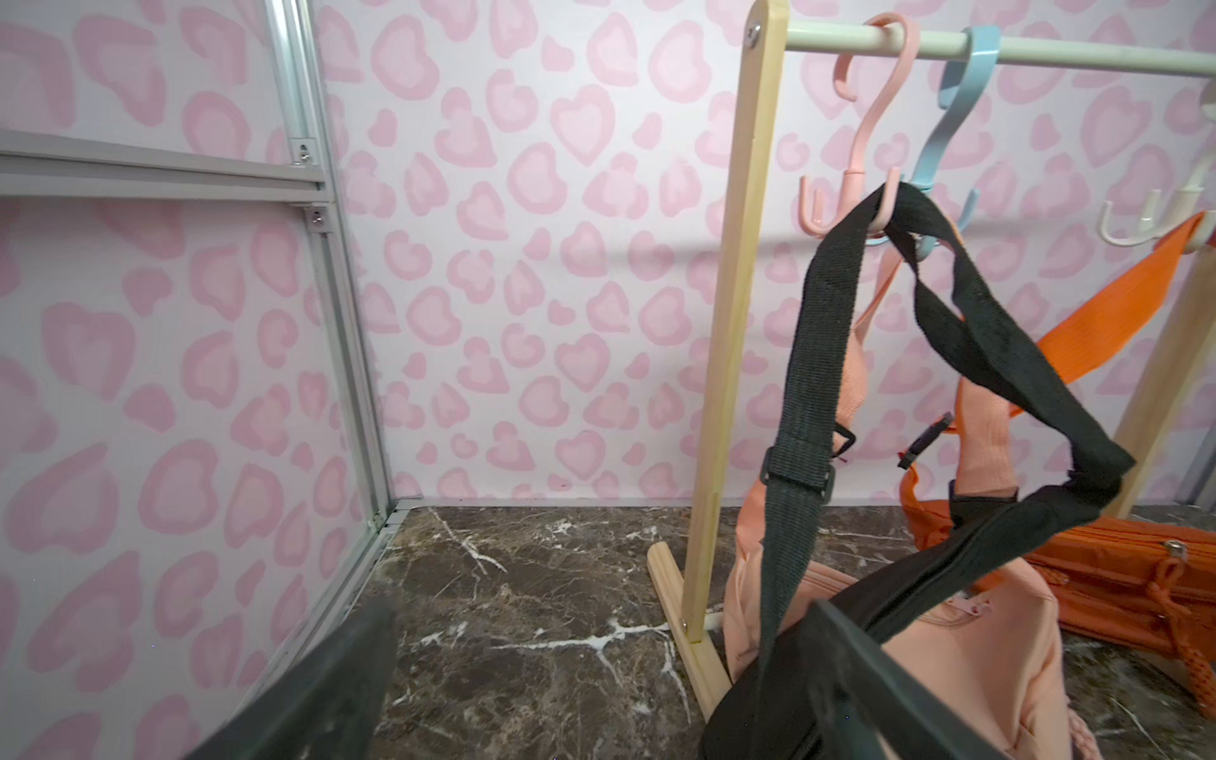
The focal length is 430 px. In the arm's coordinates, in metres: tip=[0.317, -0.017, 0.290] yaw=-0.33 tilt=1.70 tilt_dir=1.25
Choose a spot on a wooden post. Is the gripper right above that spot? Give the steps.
Wooden post: at (766, 27)
Spot straight below the gripper: below the picture
Gap right in the picture ≈ 0.088 m
Gap up in the picture ≈ 0.195 m
Picture right, in the arm's axes = (cos(yaw), sin(yaw)) = (cos(-0.33), sin(-0.33)) = (0.946, -0.324)
Picture up, in the arm's axes = (-sin(yaw), cos(yaw)) = (0.324, 0.946)
Move = gap right * picture right + gap up * picture up = 0.088 * (0.946, -0.324) + 0.195 * (0.324, 0.946) = (0.146, 0.156) m
Goal = tip + move = (0.317, -0.017) + (0.146, 0.156) = (0.463, 0.139) m
Distance to move = sqrt(0.146^2 + 0.156^2) = 0.214 m
Lined up (within 0.02 m)? 0.214 >= 0.02, so no
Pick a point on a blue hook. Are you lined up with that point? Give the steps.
Blue hook: at (969, 75)
Spot straight below the gripper: below the picture
Gap right in the picture ≈ 0.218 m
Gap up in the picture ≈ 0.219 m
Picture right, in the arm's axes = (cos(yaw), sin(yaw)) = (cos(-0.33), sin(-0.33)) = (0.946, -0.324)
Picture up, in the arm's axes = (-sin(yaw), cos(yaw)) = (0.324, 0.946)
Move = gap right * picture right + gap up * picture up = 0.218 * (0.946, -0.324) + 0.219 * (0.324, 0.946) = (0.277, 0.137) m
Goal = tip + move = (0.317, -0.017) + (0.277, 0.137) = (0.594, 0.120) m
Distance to move = sqrt(0.277^2 + 0.137^2) = 0.309 m
Lined up (within 0.02 m)? 0.309 >= 0.02, so no
